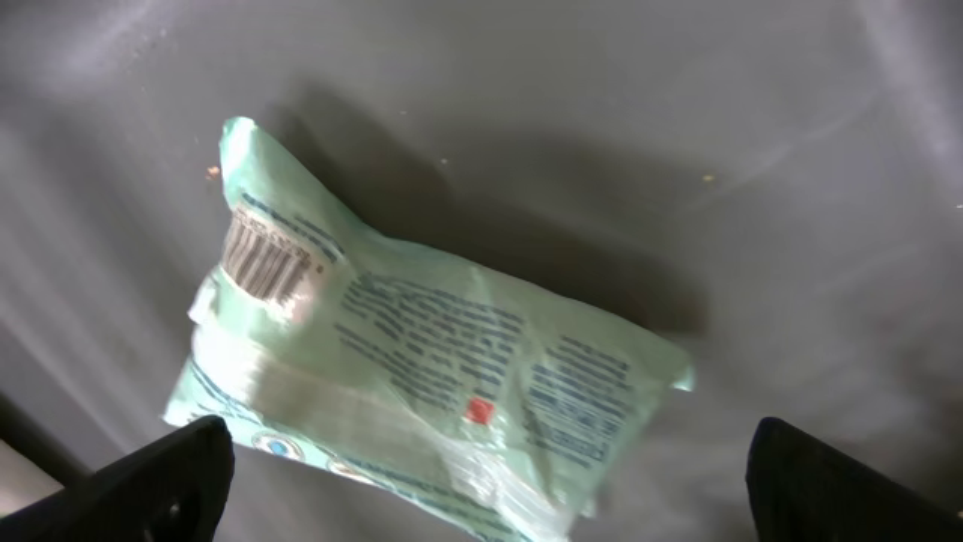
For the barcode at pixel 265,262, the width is 19 millimeters.
